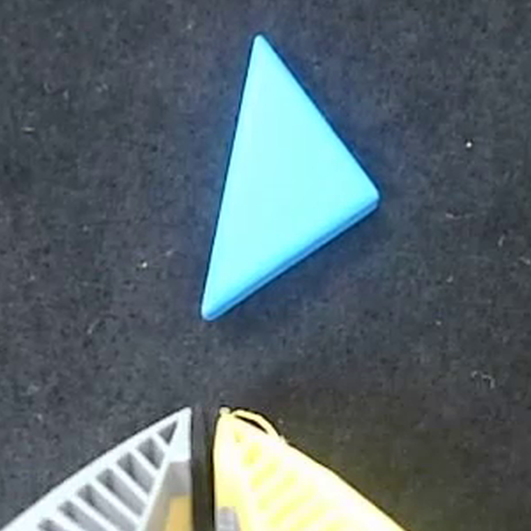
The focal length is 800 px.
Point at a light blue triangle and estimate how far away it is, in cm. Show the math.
Location: (287, 179)
Edges: (224, 176), (377, 205)
Size in pixels = √((377 − 224)² + (205 − 176)²) = 156 px
True size ≈ 2.4 cm
Distance = focal length × true size / size in pixels = 800 × 2.4 / 156 = 12.3 cm
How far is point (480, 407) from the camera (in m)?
0.130
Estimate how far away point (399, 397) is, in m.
0.131
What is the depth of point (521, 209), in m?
0.131
